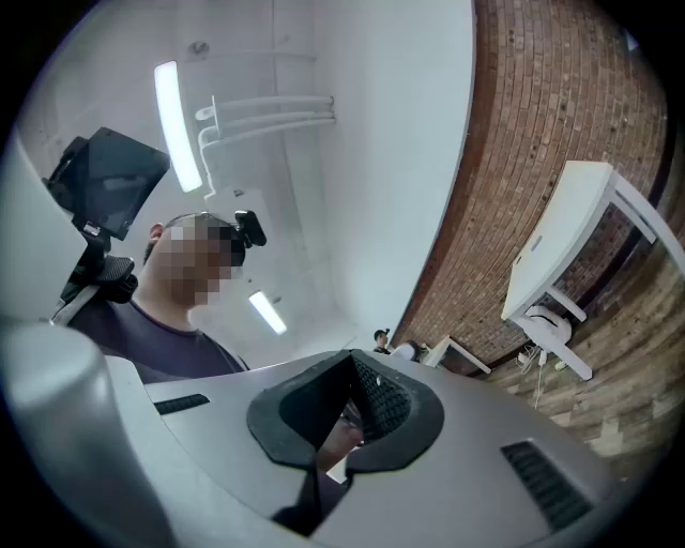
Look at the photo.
[request] The point at (277, 194) vs the point at (443, 242): how much deeper into the scene is the first? Use m.
[reply] 0.54
[request] how far away is the point at (273, 323) from the camera in this shot
Use m.
[reply] 2.75
[request] Between the point at (477, 256) and the point at (294, 135), how far is it? Use m.
[reply] 2.30
[request] What depth would a depth sensor at the camera report for the point at (380, 213)? Use m.
[reply] 1.63
[request] Is the point at (294, 135) or the point at (477, 256) the nearer one?
[reply] point at (477, 256)
[request] Not the pixel distance, the real one: how far is the point at (443, 242) from the point at (269, 245)? Use m.
[reply] 2.25
[request] What is the distance between the camera and the point at (269, 245)? Use m.
[reply] 2.27
[request] How far is the point at (273, 323) away from the point at (277, 194)? Use m.
[reply] 2.18
